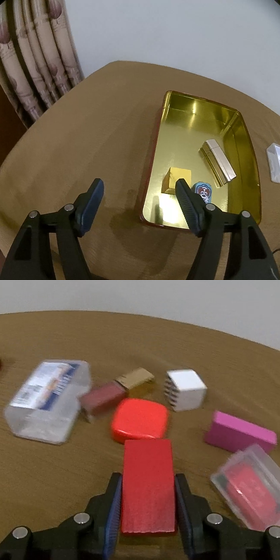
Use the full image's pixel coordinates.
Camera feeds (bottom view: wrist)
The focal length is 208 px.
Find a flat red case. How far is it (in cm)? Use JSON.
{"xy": [140, 422], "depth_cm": 18.2}
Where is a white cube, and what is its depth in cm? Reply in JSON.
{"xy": [187, 389], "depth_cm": 20.0}
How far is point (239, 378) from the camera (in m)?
0.271
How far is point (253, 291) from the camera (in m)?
0.292
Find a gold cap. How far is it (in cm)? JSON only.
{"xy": [137, 382], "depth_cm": 21.7}
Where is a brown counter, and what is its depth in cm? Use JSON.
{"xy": [16, 494], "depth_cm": 14.0}
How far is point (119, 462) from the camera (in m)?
0.173
